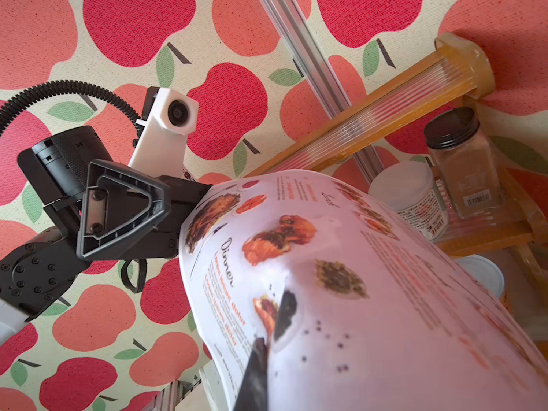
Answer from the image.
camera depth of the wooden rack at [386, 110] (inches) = 11
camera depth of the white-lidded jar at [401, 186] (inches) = 11
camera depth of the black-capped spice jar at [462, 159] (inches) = 9
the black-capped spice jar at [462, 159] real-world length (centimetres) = 11
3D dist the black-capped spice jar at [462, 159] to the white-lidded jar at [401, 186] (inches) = 2
